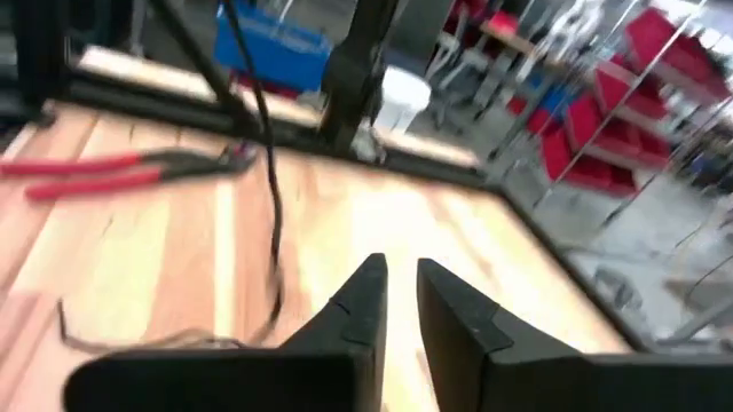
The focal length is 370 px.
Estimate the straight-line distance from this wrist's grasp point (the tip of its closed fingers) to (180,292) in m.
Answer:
0.256

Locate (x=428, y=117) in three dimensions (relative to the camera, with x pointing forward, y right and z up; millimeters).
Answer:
(3684, 602, 903)

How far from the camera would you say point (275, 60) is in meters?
1.784

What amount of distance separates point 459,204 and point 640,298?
2.609 m

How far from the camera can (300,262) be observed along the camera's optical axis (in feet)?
1.253

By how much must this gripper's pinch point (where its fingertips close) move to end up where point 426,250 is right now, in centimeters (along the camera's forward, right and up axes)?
(38.7, 6.7, -3.8)

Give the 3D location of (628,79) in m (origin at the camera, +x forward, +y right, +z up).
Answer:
(2.546, 1.802, 0.893)

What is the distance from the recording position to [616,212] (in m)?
3.657

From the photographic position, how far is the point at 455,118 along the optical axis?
392.4 cm

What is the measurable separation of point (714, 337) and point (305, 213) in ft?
10.447

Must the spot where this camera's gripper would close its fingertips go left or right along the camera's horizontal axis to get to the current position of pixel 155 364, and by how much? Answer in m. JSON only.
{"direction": "left", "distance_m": 0.030}

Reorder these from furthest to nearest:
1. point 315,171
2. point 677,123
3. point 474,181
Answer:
point 677,123 > point 474,181 > point 315,171

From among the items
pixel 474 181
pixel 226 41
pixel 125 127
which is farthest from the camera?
pixel 226 41

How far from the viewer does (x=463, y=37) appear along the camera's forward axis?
361.4cm

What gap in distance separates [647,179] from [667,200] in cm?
233.1

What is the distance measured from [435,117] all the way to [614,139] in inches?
60.78

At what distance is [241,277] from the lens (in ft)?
1.107

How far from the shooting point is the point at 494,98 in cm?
391.6

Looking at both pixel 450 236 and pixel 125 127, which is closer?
pixel 125 127

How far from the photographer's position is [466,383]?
0.068 meters

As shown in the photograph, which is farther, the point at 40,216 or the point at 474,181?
the point at 474,181

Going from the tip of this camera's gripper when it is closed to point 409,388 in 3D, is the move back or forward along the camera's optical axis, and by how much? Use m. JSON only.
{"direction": "forward", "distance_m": 0.209}

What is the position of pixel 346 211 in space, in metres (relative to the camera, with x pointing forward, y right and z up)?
(0.488, -0.029, -0.004)

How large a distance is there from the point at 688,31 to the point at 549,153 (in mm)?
1159

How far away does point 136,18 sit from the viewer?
1958 millimetres

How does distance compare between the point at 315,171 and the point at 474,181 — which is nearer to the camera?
the point at 315,171

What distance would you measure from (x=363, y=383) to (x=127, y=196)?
0.392 metres
